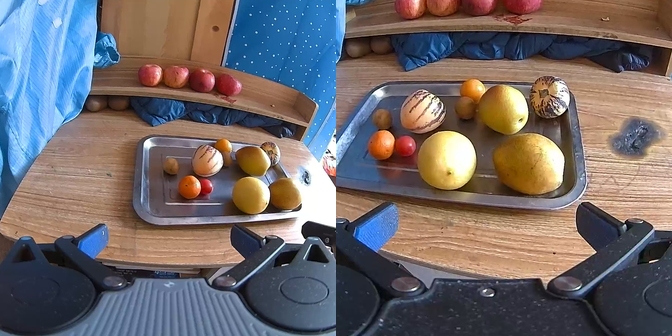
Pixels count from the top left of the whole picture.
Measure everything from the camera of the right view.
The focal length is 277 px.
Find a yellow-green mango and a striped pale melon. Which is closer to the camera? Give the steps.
Yellow-green mango: at (528, 164), depth ~ 23.2 cm
Striped pale melon: at (422, 111), depth ~ 30.7 cm
Depths: 23.2 < 30.7
Closer to the camera: yellow-green mango
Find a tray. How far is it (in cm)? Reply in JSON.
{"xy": [344, 157], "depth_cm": 31.5}
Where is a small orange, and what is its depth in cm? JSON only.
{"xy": [381, 145], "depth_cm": 29.2}
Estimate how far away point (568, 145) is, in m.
0.294
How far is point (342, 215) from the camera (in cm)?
25.0
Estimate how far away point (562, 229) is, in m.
0.228
